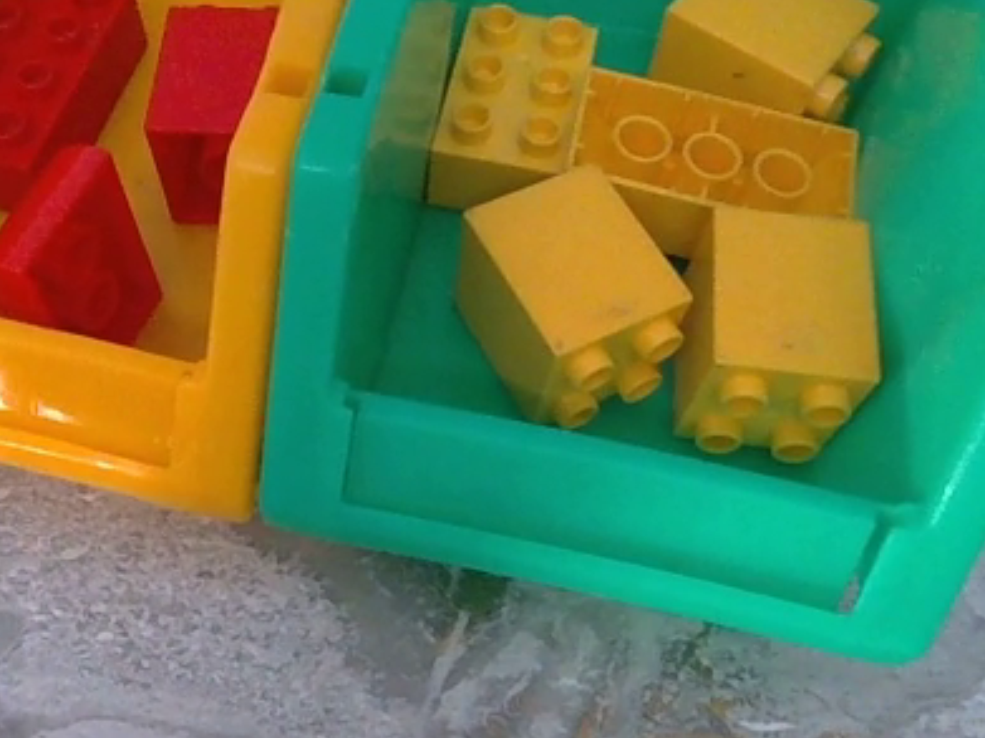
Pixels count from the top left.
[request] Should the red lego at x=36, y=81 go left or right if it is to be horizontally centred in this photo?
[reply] right
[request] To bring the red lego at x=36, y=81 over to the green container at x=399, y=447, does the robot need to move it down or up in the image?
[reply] down
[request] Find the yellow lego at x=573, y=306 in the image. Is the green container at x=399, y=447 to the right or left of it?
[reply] left
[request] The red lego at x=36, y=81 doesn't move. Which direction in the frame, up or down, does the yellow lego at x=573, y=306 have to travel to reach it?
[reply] up
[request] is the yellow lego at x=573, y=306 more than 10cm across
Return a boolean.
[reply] false
